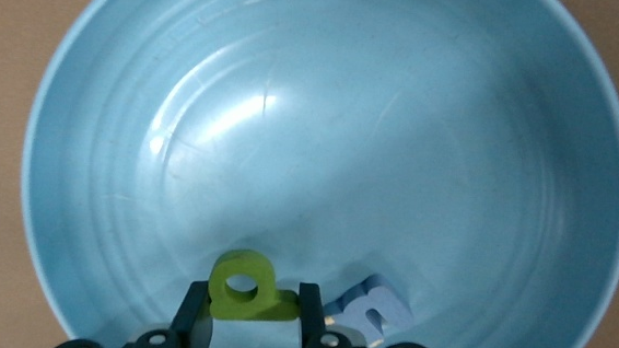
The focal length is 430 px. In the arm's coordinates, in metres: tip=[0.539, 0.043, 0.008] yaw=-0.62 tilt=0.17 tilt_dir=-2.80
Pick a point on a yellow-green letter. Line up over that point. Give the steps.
Yellow-green letter: at (245, 289)
Where the gripper would land: (257, 308)
Error right in the image ≈ -0.003 m
Error up in the image ≈ 0.011 m
Image right, in the arm's axes = (cos(yaw), sin(yaw)) = (cos(-0.62), sin(-0.62)) = (0.814, -0.581)
Image up, in the arm's axes = (-sin(yaw), cos(yaw)) = (0.581, 0.814)
Move = error right × image right + error up × image up = -0.003 × (0.814, -0.581) + 0.011 × (0.581, 0.814) = (0.004, 0.011) m
New position = tip + move = (0.539, 0.043) + (0.004, 0.011) = (0.543, 0.054) m
Length of the move = √(0.004² + 0.011²) = 0.012 m
Lined up before the move (within 0.02 m)? 0.012 < 0.02, so yes
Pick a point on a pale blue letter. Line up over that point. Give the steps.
Pale blue letter: at (373, 310)
Where the gripper would land: (257, 308)
Error right in the image ≈ 0.046 m
Error up in the image ≈ 0.004 m
Image right, in the arm's axes = (cos(yaw), sin(yaw)) = (cos(-0.62), sin(-0.62)) = (0.814, -0.581)
Image up, in the arm's axes = (-sin(yaw), cos(yaw)) = (0.581, 0.814)
Move = error right × image right + error up × image up = 0.046 × (0.814, -0.581) + 0.004 × (0.581, 0.814) = (0.040, -0.023) m
New position = tip + move = (0.539, 0.043) + (0.040, -0.023) = (0.579, 0.020) m
Length of the move = √(0.040² + (-0.023)²) = 0.046 m
Lined up before the move (within 0.02 m)? 0.046 ≥ 0.02, so no
